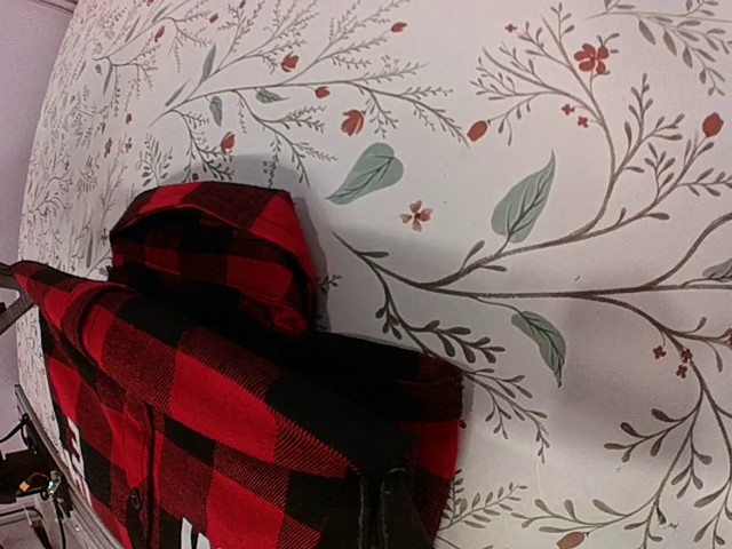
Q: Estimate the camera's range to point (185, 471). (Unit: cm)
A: 13.1 cm
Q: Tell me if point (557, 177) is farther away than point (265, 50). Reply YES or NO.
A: NO
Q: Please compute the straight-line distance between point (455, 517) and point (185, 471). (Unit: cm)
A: 10.8 cm
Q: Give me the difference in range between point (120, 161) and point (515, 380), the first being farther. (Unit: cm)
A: 13.5 cm
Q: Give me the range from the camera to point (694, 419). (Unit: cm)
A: 8.9 cm
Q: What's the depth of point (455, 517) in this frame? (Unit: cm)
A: 12.6 cm
